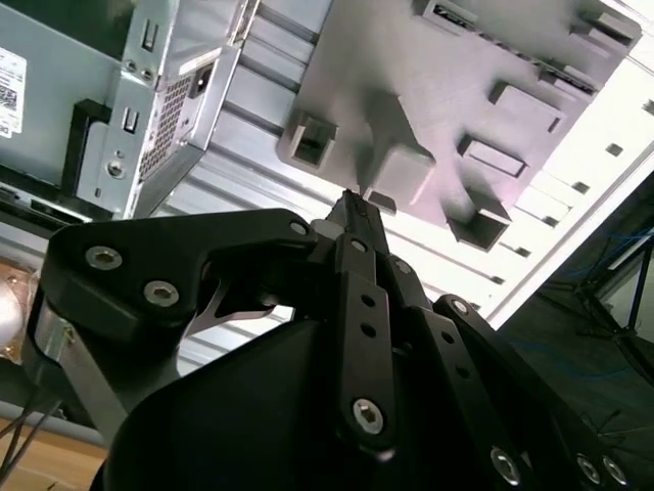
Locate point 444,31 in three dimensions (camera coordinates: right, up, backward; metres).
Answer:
(0.087, 0.155, -0.296)

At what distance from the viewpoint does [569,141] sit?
341 millimetres

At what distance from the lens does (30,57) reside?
177 millimetres

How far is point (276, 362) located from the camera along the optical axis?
76 millimetres

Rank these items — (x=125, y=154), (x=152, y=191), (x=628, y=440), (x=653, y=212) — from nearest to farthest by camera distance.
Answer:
1. (x=125, y=154)
2. (x=152, y=191)
3. (x=653, y=212)
4. (x=628, y=440)

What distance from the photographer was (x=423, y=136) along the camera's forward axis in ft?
1.10

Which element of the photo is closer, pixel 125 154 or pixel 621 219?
pixel 125 154

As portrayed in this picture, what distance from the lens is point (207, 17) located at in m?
0.20

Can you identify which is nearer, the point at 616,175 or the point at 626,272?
the point at 616,175

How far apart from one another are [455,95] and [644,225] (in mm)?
1236

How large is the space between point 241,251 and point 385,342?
0.04 meters

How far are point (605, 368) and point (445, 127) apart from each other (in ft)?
5.79

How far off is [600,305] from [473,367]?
137.3cm

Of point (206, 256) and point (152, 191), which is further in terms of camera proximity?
point (152, 191)

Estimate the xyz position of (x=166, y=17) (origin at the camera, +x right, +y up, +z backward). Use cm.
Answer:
(-6.1, 8.6, -15.4)

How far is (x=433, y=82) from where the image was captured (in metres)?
0.31

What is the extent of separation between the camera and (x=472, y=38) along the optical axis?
29.7 centimetres

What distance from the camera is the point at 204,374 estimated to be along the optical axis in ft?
0.22

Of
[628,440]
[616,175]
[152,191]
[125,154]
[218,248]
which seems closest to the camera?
[218,248]

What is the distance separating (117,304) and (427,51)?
0.990 feet

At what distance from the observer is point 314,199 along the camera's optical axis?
1.243 ft

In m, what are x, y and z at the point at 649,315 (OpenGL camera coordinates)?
(1.060, -0.240, -1.309)

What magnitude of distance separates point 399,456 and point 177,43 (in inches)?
6.80
